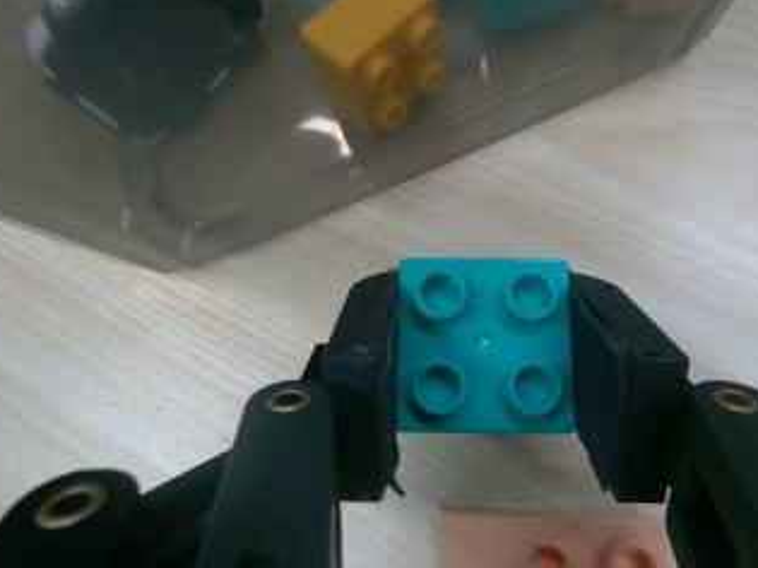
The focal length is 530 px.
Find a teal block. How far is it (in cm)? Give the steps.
Pixel: (482, 314)
Endpoints: (486, 261), (486, 432)
Size in the image = 432 - 261 = 171 px
Physical size ≈ 2.7 cm
Depth = focal length · physical size / size in the image = 530 · 2.7 / 171 = 8.4 cm
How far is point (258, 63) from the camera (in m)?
0.093
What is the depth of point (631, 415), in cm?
7.0
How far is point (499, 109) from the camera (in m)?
0.145
